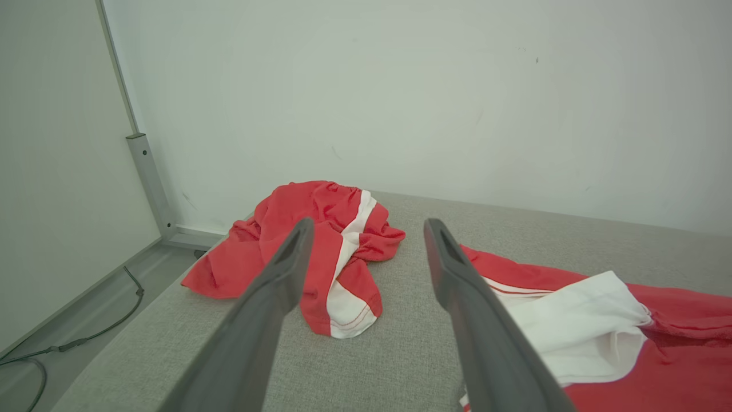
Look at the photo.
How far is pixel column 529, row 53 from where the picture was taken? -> 50.8cm.
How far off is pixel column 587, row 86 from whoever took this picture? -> 51.2cm.
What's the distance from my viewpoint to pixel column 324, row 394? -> 20.4cm.
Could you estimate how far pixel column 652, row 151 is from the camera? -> 53.4cm.
